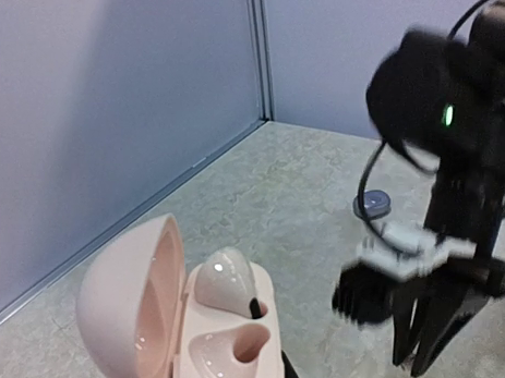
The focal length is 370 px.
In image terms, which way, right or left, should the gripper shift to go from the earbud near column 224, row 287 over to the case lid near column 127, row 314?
Left
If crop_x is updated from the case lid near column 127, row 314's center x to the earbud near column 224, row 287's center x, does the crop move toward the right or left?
Right
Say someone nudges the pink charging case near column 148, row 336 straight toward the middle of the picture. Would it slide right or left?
Right
